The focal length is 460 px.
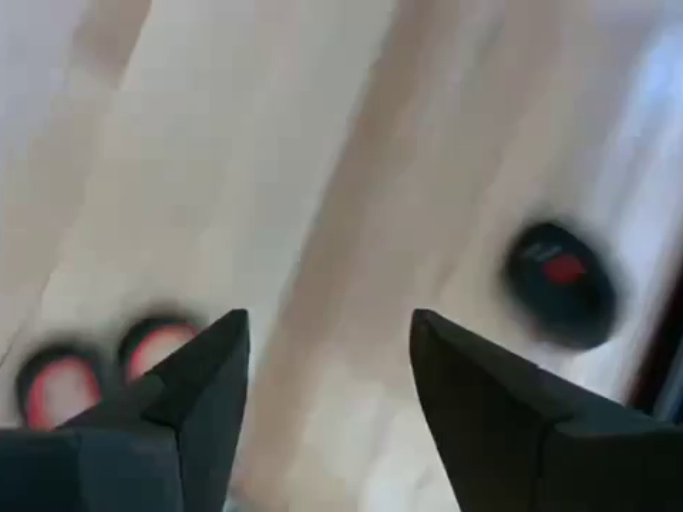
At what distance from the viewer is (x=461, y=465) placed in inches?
3.29

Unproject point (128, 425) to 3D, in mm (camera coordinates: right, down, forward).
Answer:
(-27, 21, 55)

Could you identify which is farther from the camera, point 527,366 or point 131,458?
point 527,366

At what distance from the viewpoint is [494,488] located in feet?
0.242

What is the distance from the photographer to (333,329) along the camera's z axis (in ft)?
0.731

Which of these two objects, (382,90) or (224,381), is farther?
(382,90)

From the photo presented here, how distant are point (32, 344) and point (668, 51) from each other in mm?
390

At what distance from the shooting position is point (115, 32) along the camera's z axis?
148 mm

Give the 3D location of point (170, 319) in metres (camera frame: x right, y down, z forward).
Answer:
(-0.069, 0.025, 0.179)

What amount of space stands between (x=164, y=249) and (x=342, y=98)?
0.320 feet

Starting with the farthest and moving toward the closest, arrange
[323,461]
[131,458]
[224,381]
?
[323,461] → [224,381] → [131,458]

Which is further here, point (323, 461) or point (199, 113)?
point (323, 461)

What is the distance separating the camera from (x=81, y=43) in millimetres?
143

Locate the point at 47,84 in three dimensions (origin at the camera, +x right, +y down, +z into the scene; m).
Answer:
(-0.095, -0.056, 0.141)

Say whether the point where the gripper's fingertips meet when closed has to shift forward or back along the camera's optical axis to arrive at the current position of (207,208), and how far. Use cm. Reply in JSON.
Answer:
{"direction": "forward", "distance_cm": 6.8}

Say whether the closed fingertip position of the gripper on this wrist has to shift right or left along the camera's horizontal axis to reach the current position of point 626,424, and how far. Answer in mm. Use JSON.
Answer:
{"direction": "right", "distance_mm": 36}

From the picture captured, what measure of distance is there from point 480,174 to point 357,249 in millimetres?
83

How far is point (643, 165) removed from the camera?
1.075ft

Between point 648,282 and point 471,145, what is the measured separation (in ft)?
0.714

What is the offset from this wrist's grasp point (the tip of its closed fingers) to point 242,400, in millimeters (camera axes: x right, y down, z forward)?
(-21, 11, -15)

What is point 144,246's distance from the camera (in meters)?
0.168

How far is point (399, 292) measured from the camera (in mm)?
239

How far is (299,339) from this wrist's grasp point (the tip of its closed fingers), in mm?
108

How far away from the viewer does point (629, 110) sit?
0.306 meters

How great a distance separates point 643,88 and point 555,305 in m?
0.156

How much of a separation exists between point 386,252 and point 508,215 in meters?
0.085

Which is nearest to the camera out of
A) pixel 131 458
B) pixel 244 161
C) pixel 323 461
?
pixel 131 458
